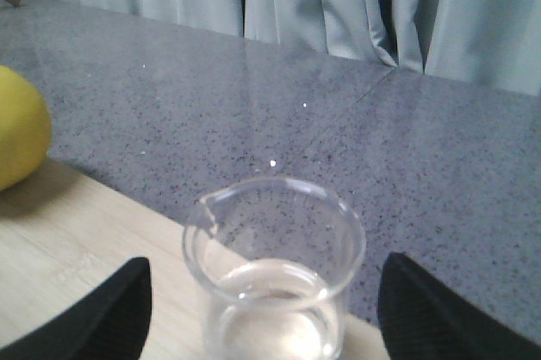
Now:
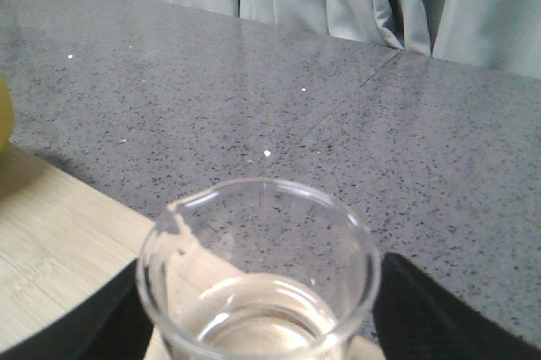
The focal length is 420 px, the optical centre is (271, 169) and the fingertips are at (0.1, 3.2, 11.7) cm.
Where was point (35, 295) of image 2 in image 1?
[79, 285]
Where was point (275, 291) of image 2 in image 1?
[283, 272]
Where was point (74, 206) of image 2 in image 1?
[106, 209]
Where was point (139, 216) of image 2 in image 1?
[163, 218]
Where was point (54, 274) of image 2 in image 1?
[93, 266]
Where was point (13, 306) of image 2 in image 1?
[61, 294]
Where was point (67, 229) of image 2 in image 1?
[101, 229]
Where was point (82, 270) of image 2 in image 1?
[116, 263]
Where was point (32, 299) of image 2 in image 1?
[76, 288]
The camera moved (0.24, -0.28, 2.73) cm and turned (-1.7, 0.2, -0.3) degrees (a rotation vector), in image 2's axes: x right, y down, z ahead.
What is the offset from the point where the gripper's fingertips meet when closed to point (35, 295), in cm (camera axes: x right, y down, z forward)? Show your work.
In image 1: (79, 285)
Lens distortion: small
Without the rotation = (79, 285) rotated by (1.7, -0.2, 0.3) degrees = (78, 271)
Parallax in x = 78 - 35 = 43 px
Pixels from centre = 78 - 271 = -193 px
Depth = (focal length × move right - pixels from centre × move ahead) / parallax = (420 × 0.24 - (-193) × 2.73) / 43 = (100.8 - (-526.89)) / 43 = 627.69 / 43 = 14.6 cm
Right of the camera = (x - centre x) × depth / focal length = (35 - 271) × 14.6 / 420 = -8.2 cm
Down from the camera = (y - centre y) × depth / focal length = (295 - 169) × 14.6 / 420 = 4.4 cm
From the fingertips = (right, down, depth) - fingertips = (-8.2, 4.4, 14.6) - (0.1, 3.2, 11.7) = (-8.3, 1.2, 2.9) cm
Between the fingers? no
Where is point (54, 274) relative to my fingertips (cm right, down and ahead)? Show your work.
In image 1: (93, 266)
Lens distortion: small
Without the rotation = (93, 266) rotated by (1.7, -0.2, 0.3) degrees = (92, 252)
Parallax in x = 92 - 54 = 38 px
Pixels from centre = 92 - 271 = -179 px
Depth = (focal length × move right - pixels from centre × move ahead) / parallax = (420 × 0.24 - (-179) × 2.73) / 38 = (100.8 - (-488.67)) / 38 = 589.47 / 38 = 15.5 cm
Right of the camera = (x - centre x) × depth / focal length = (54 - 271) × 15.5 / 420 = -8.0 cm
Down from the camera = (y - centre y) × depth / focal length = (274 - 169) × 15.5 / 420 = 3.9 cm
From the fingertips = (right, down, depth) - fingertips = (-8.0, 3.9, 15.5) - (0.1, 3.2, 11.7) = (-8.1, 0.7, 3.8) cm
Between the fingers? no
